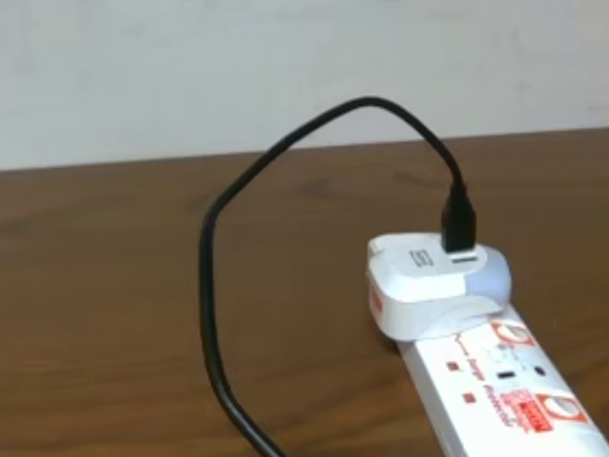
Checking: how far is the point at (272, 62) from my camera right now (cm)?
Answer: approx. 59.1 centimetres
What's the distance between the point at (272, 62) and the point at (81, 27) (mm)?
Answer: approx. 152 millimetres
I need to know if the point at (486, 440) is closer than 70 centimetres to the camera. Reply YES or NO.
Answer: YES
